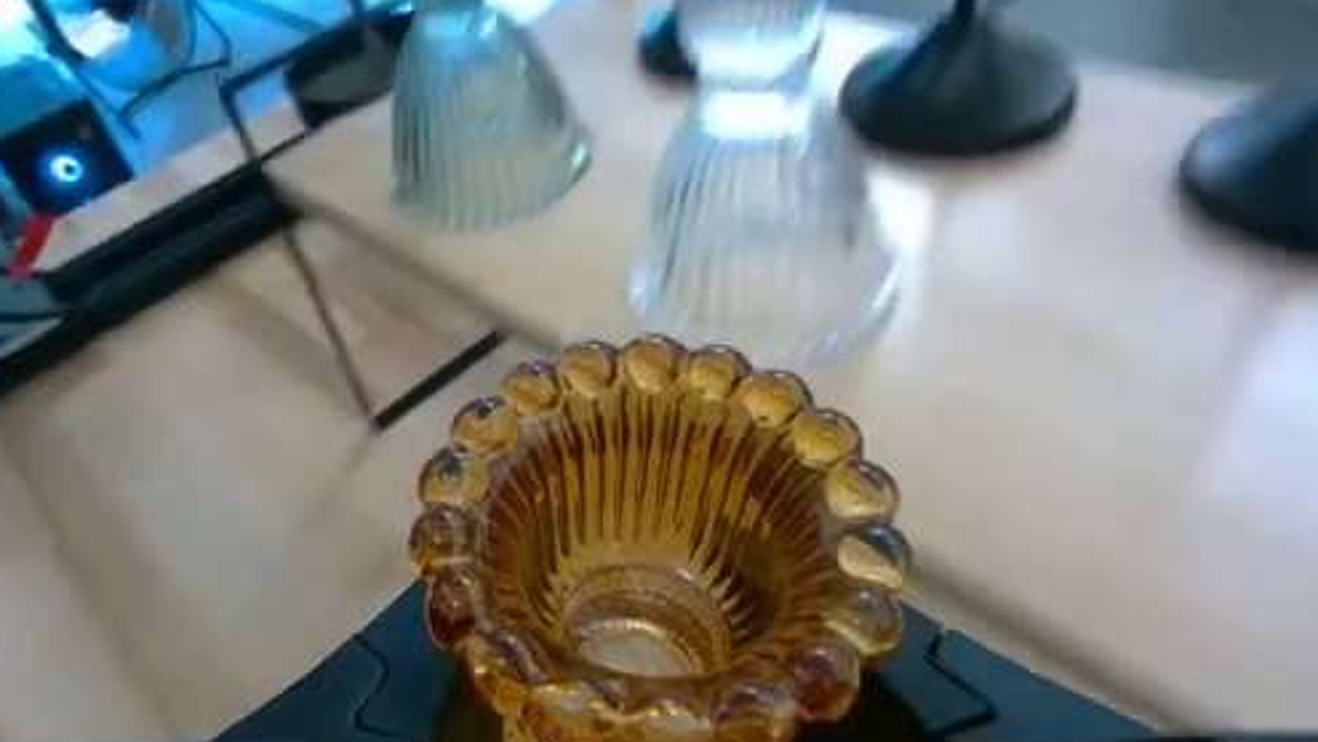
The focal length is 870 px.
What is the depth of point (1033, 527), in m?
0.165
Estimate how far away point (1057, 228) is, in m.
0.223
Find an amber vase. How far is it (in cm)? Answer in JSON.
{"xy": [663, 551], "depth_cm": 9.8}
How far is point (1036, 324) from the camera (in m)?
0.201
